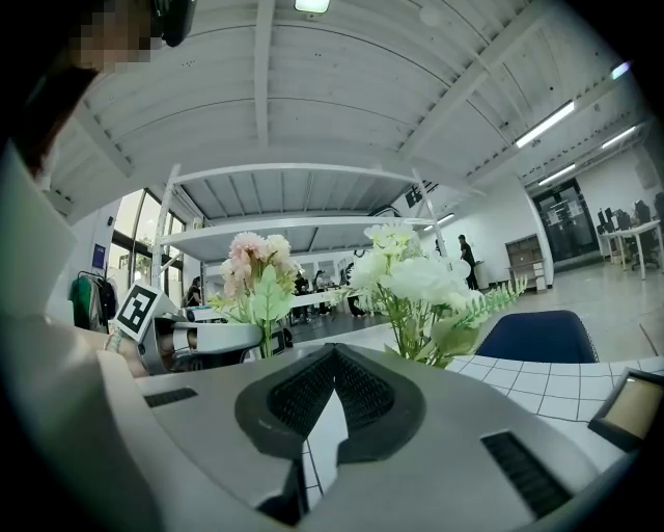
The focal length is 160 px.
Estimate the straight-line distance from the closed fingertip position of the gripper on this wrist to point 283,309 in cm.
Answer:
12.4

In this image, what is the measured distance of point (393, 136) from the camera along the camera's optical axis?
5.814 feet

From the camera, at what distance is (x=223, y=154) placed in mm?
1488

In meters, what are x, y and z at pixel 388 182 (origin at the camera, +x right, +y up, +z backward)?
(0.471, 0.734, -1.234)

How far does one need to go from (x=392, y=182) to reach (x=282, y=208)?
1041mm

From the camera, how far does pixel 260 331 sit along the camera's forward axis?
179mm

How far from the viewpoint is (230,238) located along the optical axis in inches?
31.84

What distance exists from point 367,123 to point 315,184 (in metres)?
1.34

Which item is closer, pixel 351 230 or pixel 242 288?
pixel 242 288

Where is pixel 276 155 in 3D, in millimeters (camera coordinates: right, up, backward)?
(-731, 1397, -1665)

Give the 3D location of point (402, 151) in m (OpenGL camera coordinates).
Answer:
(1.038, 1.773, -1.985)

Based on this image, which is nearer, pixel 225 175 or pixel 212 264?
pixel 225 175

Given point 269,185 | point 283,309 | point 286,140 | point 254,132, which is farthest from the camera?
point 286,140

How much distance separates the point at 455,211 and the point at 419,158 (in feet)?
8.04

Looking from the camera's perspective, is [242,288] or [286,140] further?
[286,140]

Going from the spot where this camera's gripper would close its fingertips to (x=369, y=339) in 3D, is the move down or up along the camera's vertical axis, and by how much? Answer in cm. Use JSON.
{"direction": "down", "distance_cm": 51.3}

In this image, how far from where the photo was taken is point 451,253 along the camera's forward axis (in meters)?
4.03

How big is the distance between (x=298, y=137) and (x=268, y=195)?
1.12 m

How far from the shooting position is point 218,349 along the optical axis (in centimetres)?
13.3

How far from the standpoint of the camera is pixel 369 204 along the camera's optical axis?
5.234ft

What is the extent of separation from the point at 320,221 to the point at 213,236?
606mm

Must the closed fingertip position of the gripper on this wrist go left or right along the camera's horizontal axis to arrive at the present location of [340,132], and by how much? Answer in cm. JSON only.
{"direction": "right", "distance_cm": 8.7}

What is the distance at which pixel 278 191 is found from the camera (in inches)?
45.79

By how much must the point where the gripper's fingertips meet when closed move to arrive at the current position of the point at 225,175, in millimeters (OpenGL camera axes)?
(-711, 654, -718)

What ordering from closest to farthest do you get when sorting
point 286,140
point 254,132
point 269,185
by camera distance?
point 269,185 < point 254,132 < point 286,140

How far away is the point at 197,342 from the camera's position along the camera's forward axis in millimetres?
124

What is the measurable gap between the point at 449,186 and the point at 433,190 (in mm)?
652
